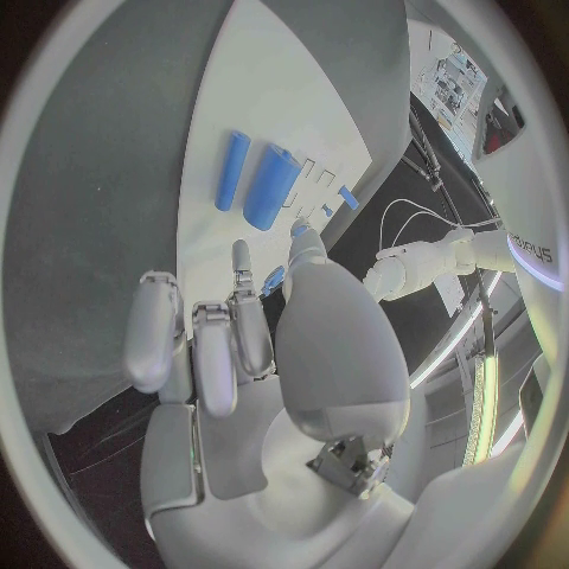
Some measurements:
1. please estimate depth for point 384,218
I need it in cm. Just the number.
65.8
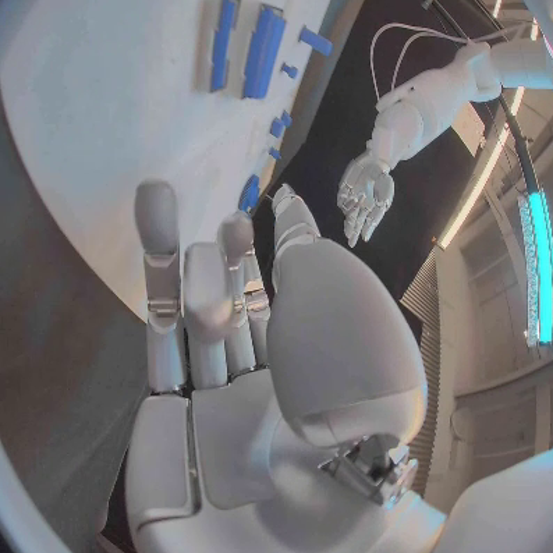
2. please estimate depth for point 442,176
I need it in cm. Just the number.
76.5
